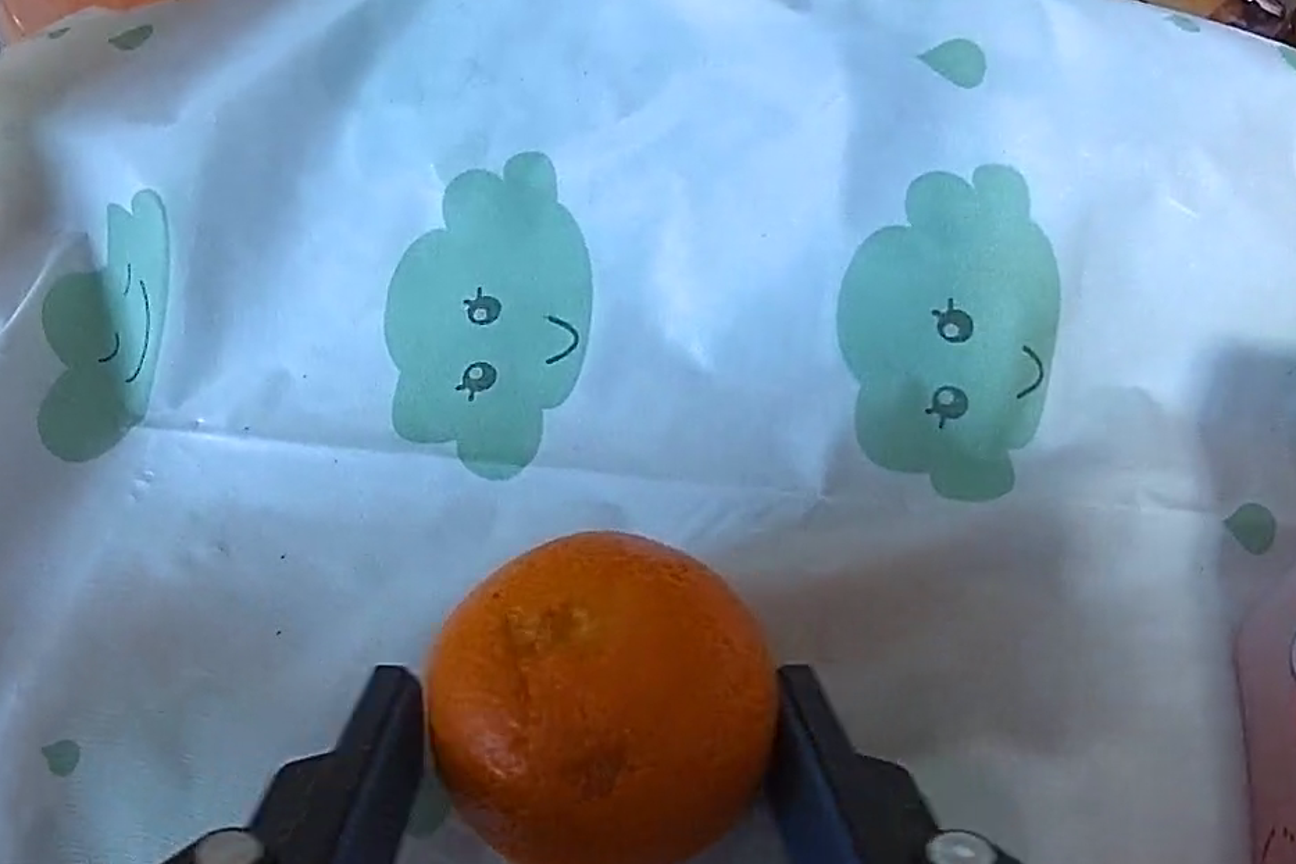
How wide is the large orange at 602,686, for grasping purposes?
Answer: Somewhere near 4.4 centimeters.
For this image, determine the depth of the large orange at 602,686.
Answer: It's about 9.7 centimeters away.
